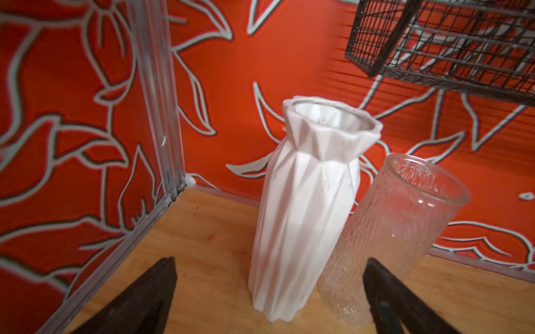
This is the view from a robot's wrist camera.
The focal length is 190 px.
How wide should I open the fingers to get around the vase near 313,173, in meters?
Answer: That'd be about 0.072 m.
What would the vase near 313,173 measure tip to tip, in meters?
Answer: 0.242 m, roughly.
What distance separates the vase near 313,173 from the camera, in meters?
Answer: The depth is 0.131 m.
